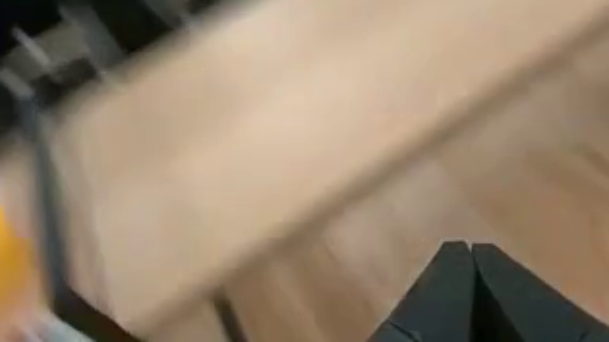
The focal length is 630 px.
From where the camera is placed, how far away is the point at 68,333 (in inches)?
19.42

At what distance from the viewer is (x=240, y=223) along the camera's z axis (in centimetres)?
27.7

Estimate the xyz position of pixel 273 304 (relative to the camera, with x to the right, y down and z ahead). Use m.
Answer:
(-0.019, 0.088, 0.426)

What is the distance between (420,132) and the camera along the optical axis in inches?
10.51

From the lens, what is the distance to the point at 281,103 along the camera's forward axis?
32.1 cm

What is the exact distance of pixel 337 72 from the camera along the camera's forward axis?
317mm

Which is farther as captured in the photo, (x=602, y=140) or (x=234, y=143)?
(x=602, y=140)

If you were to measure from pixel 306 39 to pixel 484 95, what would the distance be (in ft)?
0.39

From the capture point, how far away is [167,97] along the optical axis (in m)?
0.37

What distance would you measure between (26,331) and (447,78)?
396 mm

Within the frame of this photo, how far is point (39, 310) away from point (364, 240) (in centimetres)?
26.8

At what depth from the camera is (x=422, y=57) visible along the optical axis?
298mm

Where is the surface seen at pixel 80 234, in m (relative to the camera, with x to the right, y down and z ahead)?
(-0.104, 0.030, 0.317)

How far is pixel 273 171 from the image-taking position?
289 mm

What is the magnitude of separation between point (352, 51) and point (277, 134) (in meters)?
0.06

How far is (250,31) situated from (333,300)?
176 millimetres

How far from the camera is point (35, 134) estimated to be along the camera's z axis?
0.34m

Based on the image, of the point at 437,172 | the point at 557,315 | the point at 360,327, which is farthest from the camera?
the point at 437,172

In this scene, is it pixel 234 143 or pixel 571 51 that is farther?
pixel 234 143

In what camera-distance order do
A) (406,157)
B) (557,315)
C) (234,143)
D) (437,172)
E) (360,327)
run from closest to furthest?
(557,315), (406,157), (234,143), (360,327), (437,172)

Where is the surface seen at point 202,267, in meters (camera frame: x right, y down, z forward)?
(-0.041, 0.040, 0.270)

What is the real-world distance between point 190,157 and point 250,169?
0.04 meters

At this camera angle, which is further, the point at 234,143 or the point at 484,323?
the point at 234,143
